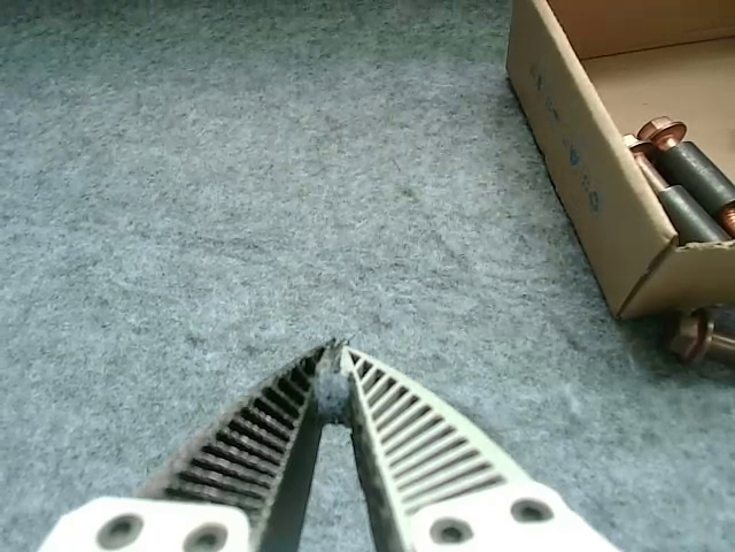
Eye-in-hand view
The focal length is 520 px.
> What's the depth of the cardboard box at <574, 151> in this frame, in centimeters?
about 20 cm
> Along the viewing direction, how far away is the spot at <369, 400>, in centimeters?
about 11 cm
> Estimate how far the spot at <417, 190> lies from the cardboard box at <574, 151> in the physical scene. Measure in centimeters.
about 7 cm
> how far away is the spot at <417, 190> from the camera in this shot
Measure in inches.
about 9 in
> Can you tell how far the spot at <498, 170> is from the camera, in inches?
about 10 in
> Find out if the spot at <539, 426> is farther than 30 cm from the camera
no
